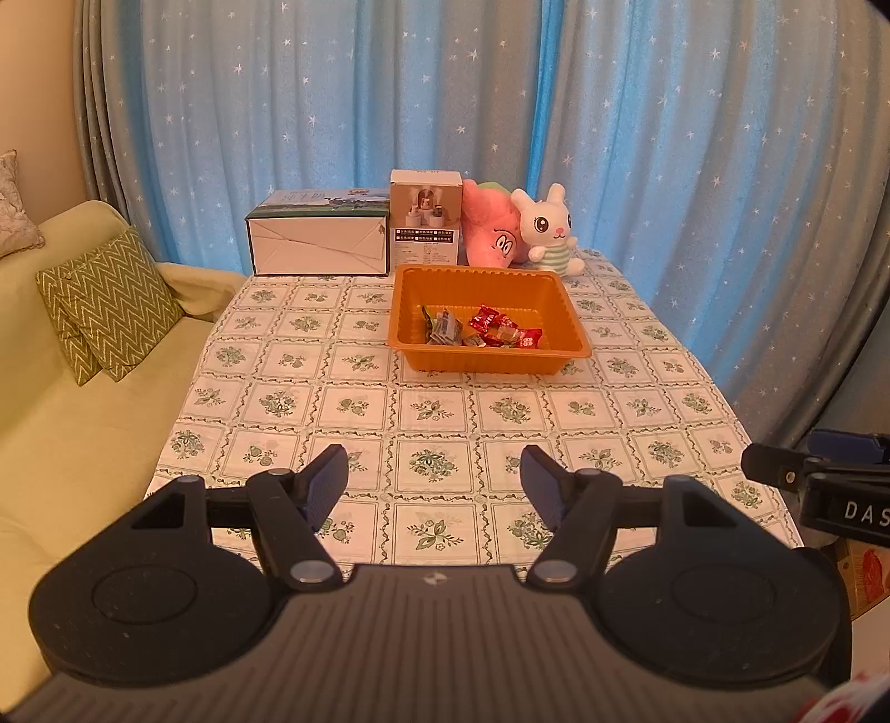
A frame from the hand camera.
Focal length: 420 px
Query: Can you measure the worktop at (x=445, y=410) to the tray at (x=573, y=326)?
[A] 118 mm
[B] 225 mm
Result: B
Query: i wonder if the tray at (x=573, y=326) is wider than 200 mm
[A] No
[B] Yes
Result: B
